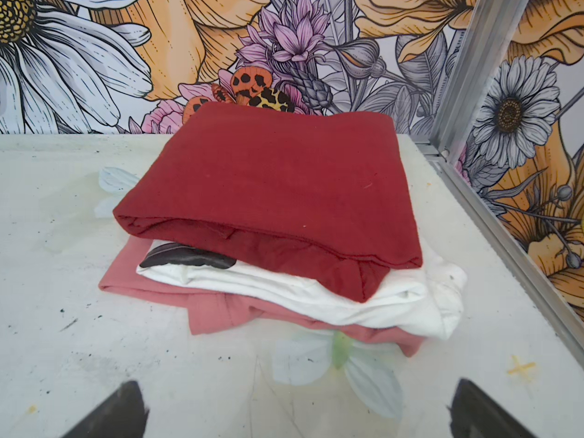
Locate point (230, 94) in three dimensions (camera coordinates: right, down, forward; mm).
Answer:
(-83, -156, 420)

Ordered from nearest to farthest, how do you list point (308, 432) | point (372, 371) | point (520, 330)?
point (308, 432) < point (372, 371) < point (520, 330)

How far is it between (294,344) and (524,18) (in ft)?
1.380

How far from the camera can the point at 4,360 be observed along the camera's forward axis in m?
0.199

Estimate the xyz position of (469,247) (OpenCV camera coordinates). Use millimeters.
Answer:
(168, 25, 291)

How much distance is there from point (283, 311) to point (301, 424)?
2.55 inches

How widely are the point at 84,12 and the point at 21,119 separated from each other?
0.542 feet

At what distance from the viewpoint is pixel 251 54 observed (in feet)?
1.287

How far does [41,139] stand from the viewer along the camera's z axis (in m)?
0.384

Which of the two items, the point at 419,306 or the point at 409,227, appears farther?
the point at 409,227

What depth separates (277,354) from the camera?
21.0cm

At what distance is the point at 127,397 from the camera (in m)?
0.084

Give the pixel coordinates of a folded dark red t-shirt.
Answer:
(284, 181)

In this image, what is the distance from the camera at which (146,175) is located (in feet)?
0.824

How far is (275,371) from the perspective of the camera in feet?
0.662

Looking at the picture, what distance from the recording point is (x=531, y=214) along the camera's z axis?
1.150 ft

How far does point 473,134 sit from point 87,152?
506mm

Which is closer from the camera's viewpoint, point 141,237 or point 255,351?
point 255,351
